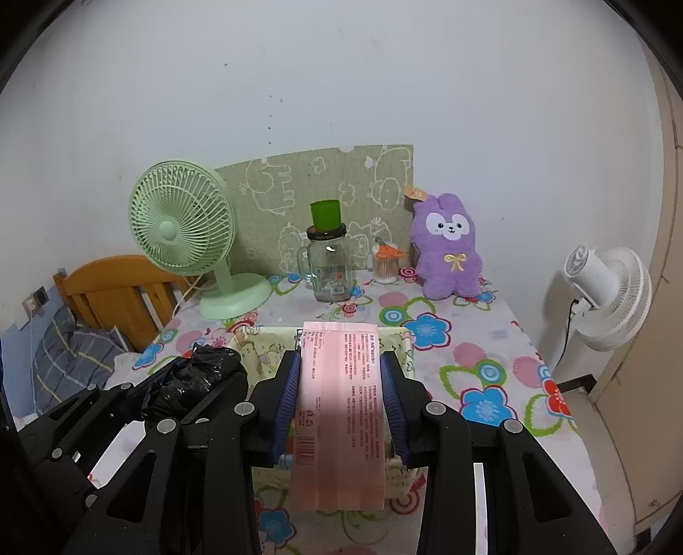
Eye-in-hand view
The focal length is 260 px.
What's farther from the viewpoint: the point at (529, 242) or the point at (494, 316)?
Answer: point at (529, 242)
Order the point at (358, 115) and the point at (140, 431) by distance to the camera: which is closest?
Answer: point at (140, 431)
Now find how far the point at (449, 180) is from the point at (140, 431). I need it in cm. Leave out the unit.
Answer: 72.9
How far from the camera would you say the point at (449, 180) is, in cm? Leave out the unit.
Answer: 50.0
Check whether the point at (338, 405) lies at a greater depth than the point at (417, 217).
Answer: no
how far is the point at (494, 316) from the point at (358, 115) in real life
I need it in cm. Leave out the unit.
Answer: 46.7
How far do you reckon the point at (417, 217) is from the point at (529, 242), in cm? Leave out the unit.
Answer: 34.4
